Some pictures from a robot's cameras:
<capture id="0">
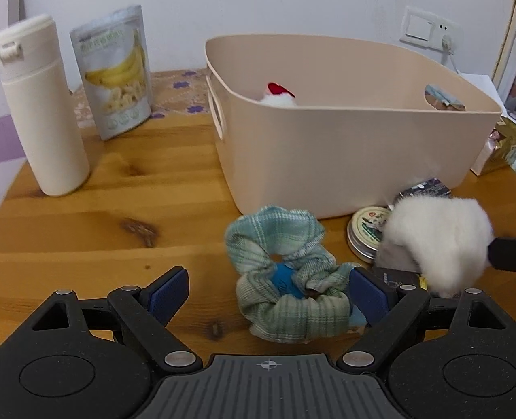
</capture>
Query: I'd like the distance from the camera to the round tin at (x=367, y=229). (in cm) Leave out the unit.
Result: 23.0
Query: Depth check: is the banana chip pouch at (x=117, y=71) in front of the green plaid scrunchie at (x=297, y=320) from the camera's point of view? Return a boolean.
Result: False
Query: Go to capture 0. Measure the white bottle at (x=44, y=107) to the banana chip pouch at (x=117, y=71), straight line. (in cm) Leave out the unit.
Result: 13.2
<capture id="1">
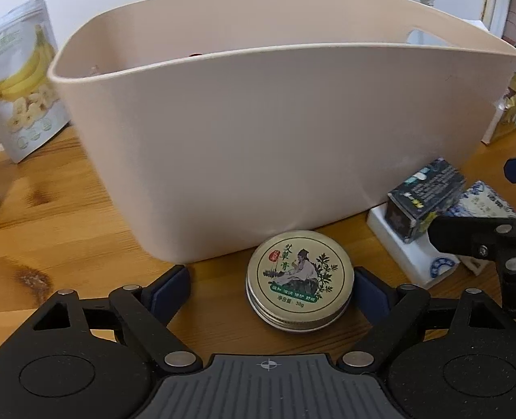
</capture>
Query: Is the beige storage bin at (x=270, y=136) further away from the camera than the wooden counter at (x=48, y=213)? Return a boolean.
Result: False
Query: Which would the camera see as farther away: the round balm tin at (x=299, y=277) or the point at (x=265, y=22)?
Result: point at (x=265, y=22)
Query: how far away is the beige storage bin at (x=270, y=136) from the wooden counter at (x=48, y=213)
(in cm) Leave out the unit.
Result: 19.4
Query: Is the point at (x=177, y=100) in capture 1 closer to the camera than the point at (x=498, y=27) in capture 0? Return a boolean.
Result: True
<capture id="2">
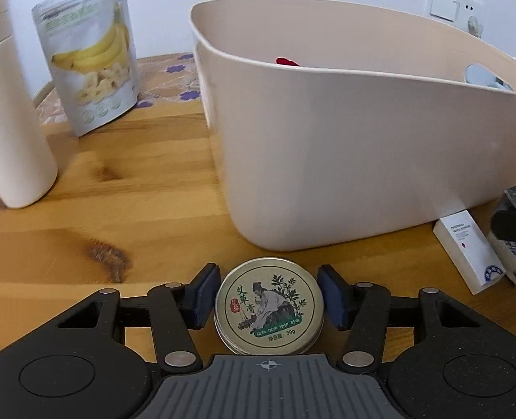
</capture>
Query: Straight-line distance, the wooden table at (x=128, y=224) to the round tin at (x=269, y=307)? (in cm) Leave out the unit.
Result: 11.9
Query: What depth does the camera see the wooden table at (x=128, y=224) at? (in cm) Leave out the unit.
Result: 19.3
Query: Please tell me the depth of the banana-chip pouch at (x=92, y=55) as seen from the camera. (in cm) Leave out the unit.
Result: 23.7
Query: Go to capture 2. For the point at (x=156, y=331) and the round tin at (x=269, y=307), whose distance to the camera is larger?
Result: round tin at (x=269, y=307)
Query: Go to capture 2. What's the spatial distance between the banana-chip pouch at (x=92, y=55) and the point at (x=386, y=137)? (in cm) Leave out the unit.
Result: 27.8
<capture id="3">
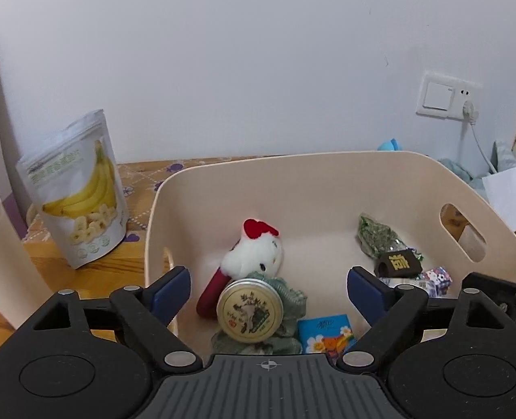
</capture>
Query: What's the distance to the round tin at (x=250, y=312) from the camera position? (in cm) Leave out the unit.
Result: 22.7
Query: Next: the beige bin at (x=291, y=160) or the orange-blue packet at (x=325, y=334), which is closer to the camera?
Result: orange-blue packet
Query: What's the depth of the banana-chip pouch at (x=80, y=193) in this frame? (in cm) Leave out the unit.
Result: 28.5
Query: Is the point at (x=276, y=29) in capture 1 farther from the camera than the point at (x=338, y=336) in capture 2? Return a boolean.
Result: True
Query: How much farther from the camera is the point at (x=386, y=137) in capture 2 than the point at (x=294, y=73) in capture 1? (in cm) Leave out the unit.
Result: 2.5
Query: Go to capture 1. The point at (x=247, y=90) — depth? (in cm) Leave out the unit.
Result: 8.5
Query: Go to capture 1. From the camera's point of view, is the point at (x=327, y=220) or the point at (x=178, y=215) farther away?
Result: point at (x=327, y=220)
